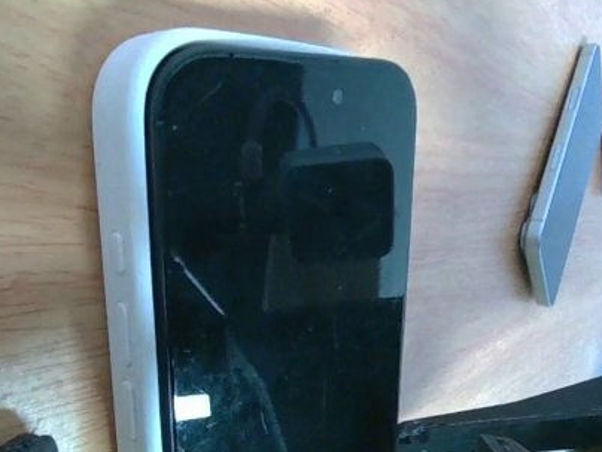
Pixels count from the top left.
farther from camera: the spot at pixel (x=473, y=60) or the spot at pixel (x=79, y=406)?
the spot at pixel (x=473, y=60)
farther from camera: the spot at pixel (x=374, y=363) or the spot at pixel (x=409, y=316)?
the spot at pixel (x=409, y=316)
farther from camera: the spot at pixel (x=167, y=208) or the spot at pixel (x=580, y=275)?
the spot at pixel (x=580, y=275)
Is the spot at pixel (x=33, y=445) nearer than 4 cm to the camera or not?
no
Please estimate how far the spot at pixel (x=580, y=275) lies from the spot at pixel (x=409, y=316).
~29.1 cm
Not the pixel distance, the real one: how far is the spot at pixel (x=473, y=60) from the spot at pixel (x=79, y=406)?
~18.7 cm
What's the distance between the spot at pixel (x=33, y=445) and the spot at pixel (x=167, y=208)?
~4.3 cm
